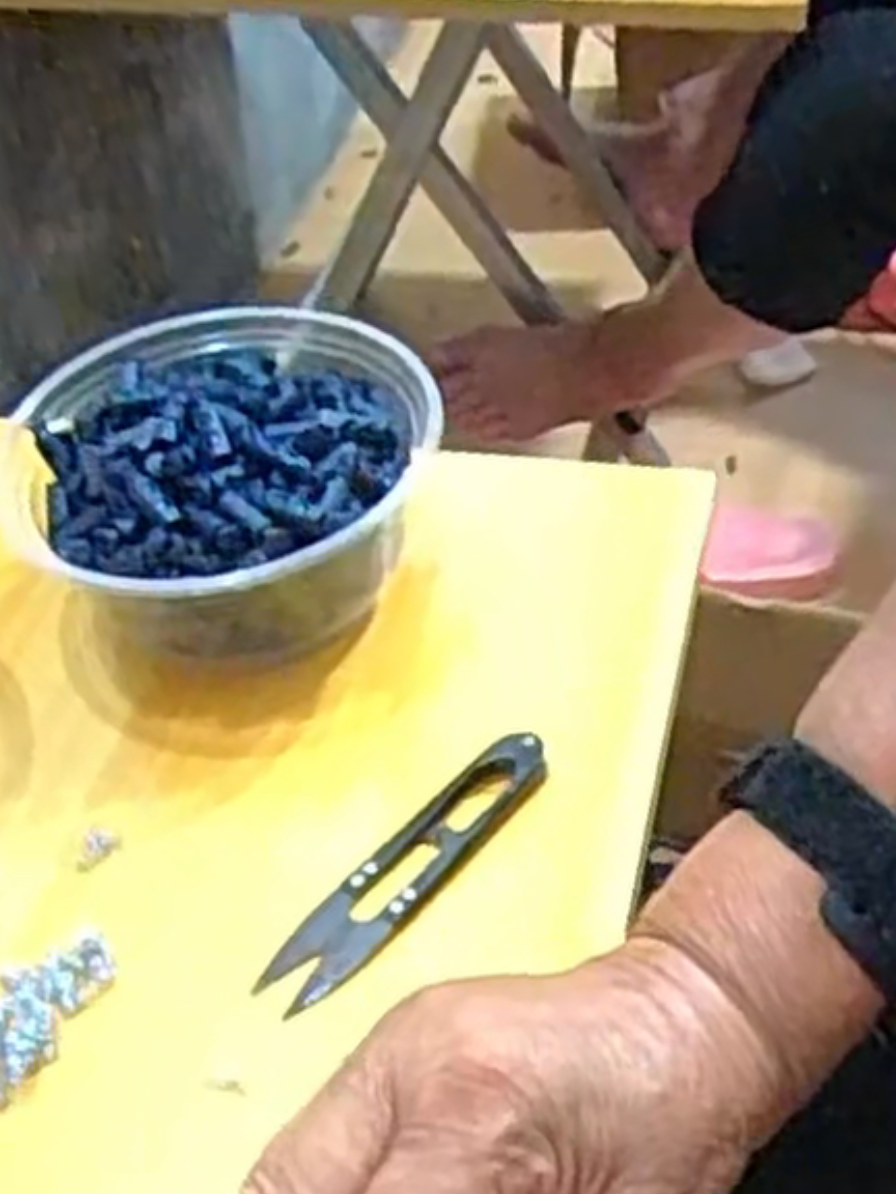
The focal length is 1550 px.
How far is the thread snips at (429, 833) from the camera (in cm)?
42.4
